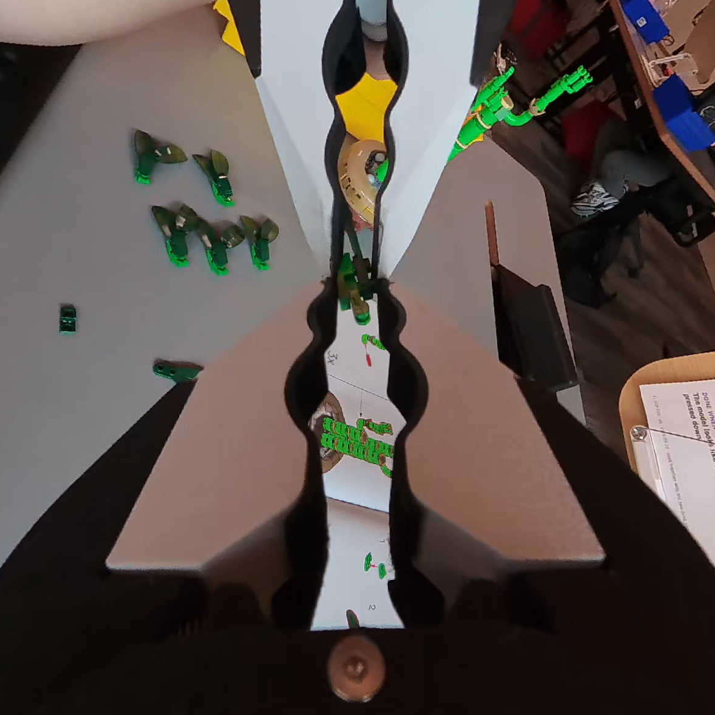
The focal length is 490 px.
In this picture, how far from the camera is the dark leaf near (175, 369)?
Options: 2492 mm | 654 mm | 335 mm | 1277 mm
335 mm
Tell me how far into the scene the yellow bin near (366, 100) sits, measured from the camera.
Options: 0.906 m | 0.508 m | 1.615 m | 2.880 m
0.508 m
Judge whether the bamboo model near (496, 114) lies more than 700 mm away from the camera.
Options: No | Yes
No
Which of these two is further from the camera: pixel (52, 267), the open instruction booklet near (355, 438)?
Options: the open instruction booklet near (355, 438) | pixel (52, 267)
the open instruction booklet near (355, 438)
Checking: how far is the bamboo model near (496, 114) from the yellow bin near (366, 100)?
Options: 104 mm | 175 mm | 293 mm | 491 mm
175 mm
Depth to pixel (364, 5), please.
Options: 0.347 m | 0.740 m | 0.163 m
0.163 m
